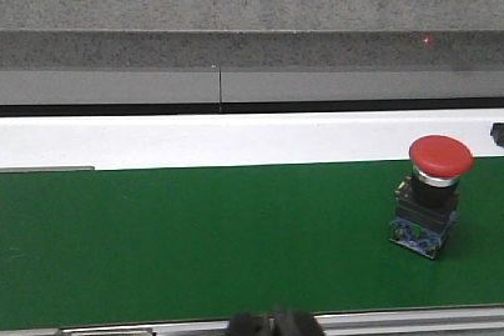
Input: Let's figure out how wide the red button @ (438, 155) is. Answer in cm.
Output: The true width of the red button @ (438, 155) is 3.8 centimeters.
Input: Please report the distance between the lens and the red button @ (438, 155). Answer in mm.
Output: The red button @ (438, 155) appears at a camera distance of 379 millimeters.
